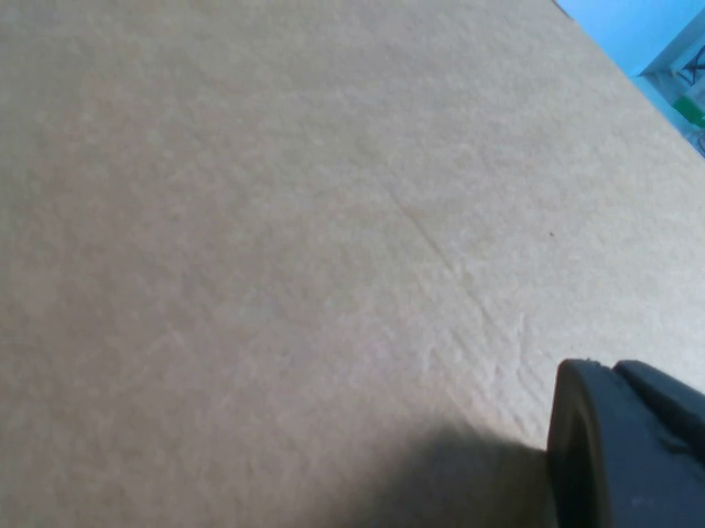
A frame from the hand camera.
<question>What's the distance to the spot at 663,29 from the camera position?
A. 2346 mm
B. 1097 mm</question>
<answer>B.</answer>
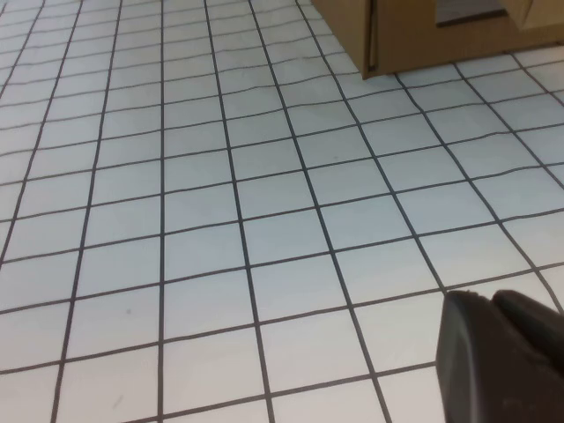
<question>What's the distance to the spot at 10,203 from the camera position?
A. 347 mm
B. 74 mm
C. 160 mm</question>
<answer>A.</answer>
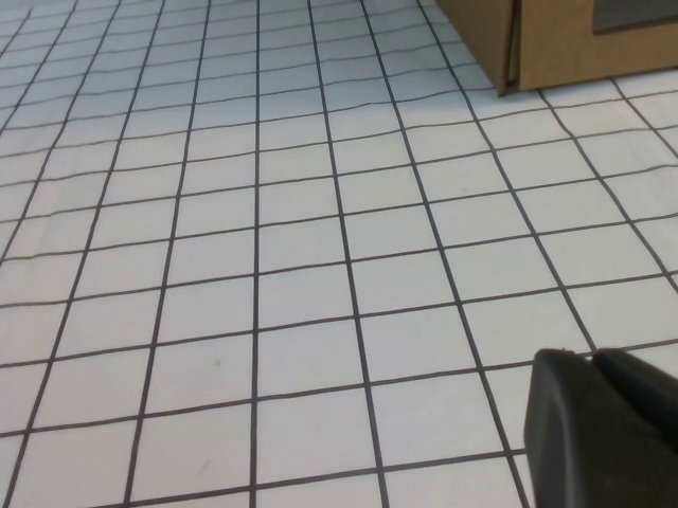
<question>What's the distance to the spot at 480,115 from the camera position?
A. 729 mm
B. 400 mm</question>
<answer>B.</answer>
